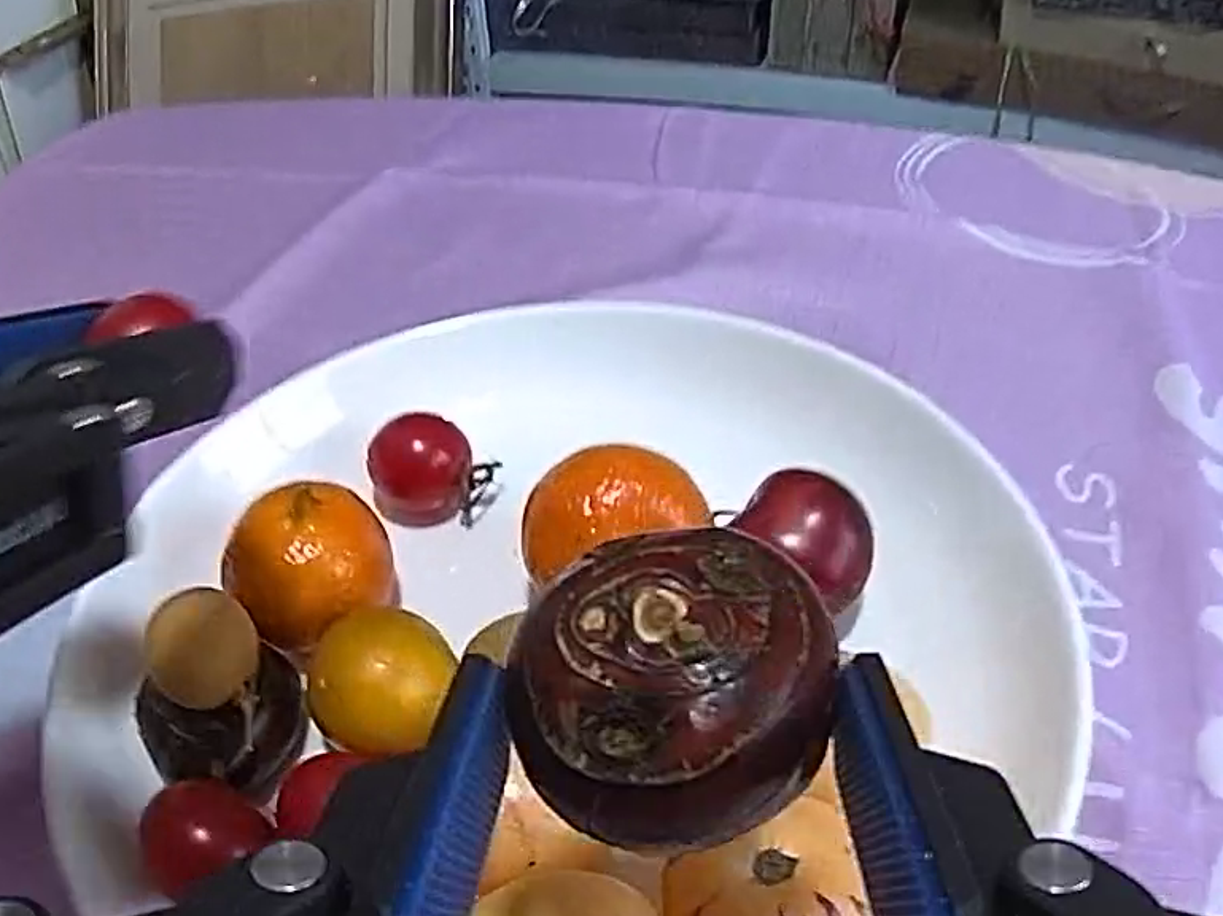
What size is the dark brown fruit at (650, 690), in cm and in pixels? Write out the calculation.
Physical span: about 3.9 cm
Edges: (508, 690), (832, 690)
Span in the image = 832 - 508 = 324 px
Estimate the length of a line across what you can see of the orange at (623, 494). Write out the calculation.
Physical span: about 4.2 cm
Edges: (522, 531), (685, 472)
Span in the image = sqrt((685 - 522)^2 + (531 - 472)^2) = 173 px
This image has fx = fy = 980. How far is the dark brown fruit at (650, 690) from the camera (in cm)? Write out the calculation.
Distance = focal length * physical span / span in the image = 980 * 3.9 / 324 = 11.8 cm
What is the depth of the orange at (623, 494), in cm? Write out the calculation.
Distance = focal length * physical span / span in the image = 980 * 4.2 / 173 = 23.8 cm
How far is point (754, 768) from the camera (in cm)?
10.4
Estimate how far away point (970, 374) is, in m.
0.347
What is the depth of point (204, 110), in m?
0.614
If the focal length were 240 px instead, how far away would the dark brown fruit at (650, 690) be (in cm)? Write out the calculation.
Distance = focal length * physical span / span in the image = 240 * 3.9 / 324 = 2.9 cm
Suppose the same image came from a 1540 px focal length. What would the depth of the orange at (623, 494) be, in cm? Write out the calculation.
Distance = focal length * physical span / span in the image = 1540 * 4.2 / 173 = 37.4 cm
